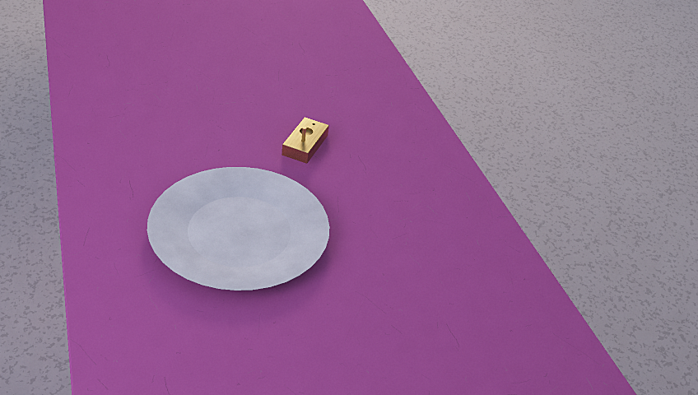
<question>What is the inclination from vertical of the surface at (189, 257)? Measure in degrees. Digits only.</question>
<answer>73</answer>
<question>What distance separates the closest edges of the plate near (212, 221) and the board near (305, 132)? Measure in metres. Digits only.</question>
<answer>0.06</answer>
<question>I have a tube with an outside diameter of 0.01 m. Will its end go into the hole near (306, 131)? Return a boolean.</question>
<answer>true</answer>
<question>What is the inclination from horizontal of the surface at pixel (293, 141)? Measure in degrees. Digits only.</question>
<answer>0</answer>
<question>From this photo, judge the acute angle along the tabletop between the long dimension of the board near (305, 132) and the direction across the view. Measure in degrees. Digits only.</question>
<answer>69</answer>
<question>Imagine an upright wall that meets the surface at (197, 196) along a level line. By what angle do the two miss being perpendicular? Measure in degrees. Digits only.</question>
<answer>18</answer>
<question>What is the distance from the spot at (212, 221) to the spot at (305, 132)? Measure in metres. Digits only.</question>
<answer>0.19</answer>
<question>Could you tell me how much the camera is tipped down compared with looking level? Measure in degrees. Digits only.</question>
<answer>40</answer>
